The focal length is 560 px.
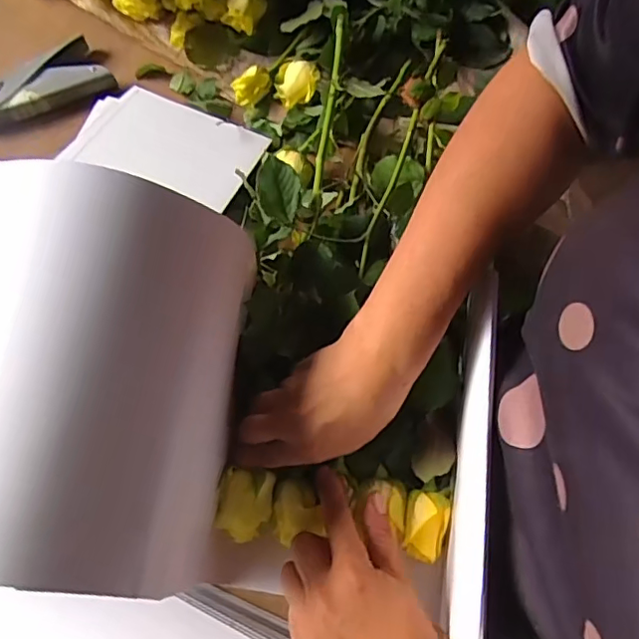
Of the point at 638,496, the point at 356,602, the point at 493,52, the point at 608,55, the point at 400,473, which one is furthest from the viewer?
the point at 493,52

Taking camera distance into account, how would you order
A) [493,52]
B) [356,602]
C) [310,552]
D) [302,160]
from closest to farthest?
[356,602], [310,552], [302,160], [493,52]

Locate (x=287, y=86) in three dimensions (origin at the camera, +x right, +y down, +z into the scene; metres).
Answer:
(-0.034, -0.241, 0.575)

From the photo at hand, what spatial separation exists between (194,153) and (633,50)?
42.5 cm

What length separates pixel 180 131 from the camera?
0.571m

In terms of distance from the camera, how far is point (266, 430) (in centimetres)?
35.6

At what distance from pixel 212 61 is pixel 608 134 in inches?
18.38

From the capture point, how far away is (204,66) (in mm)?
613

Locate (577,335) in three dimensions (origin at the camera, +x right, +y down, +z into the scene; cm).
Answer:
(10.2, 0.6, 22.3)

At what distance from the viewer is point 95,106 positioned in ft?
1.942

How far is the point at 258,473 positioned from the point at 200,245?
154 millimetres

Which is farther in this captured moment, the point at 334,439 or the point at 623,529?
the point at 334,439

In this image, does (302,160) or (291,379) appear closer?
(291,379)

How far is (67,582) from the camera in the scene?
25.4 centimetres

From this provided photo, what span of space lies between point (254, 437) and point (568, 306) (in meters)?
0.213

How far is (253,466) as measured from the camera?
0.370m

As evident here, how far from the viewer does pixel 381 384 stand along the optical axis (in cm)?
32.5

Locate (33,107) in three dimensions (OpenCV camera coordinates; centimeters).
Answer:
(-30.1, -22.2, 58.1)

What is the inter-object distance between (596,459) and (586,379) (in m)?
0.029

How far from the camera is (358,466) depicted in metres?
0.387

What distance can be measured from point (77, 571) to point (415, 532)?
19.9 cm

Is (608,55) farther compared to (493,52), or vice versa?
(493,52)

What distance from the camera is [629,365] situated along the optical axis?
0.202 m
